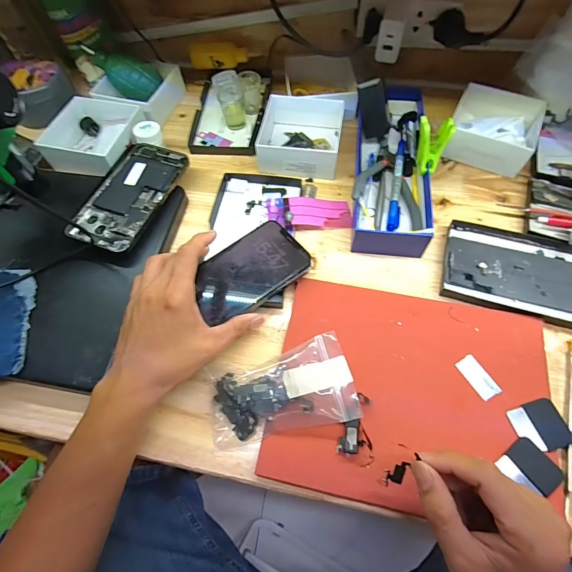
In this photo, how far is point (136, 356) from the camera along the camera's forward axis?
283 mm

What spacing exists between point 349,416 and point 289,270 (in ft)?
0.498

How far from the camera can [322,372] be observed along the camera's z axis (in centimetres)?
30.2

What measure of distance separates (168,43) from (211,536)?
28.18 inches

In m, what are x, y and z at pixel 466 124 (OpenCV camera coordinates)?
(0.243, -0.217, 0.465)

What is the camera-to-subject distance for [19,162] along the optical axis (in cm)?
40.3

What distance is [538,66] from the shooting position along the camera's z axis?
1.408 feet

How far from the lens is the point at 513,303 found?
1.182ft

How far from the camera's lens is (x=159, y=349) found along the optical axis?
284 mm

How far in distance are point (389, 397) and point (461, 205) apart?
262mm

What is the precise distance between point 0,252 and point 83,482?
11.78 inches

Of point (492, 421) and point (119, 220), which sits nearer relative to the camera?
point (492, 421)

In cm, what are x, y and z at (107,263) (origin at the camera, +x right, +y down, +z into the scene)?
(-19.6, -2.4, 37.9)

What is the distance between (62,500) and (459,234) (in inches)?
17.95

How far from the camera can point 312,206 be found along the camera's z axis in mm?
424

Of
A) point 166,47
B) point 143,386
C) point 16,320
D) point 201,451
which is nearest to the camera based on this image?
point 143,386

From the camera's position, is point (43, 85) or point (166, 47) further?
point (166, 47)

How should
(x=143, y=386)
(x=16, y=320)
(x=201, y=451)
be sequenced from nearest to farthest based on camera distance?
(x=143, y=386)
(x=201, y=451)
(x=16, y=320)

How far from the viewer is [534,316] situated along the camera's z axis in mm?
351

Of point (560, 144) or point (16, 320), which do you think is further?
point (560, 144)

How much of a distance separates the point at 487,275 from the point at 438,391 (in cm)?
14.6

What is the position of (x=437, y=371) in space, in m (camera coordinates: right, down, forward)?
(0.144, 0.082, 0.329)

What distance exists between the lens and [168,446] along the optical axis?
0.314 metres
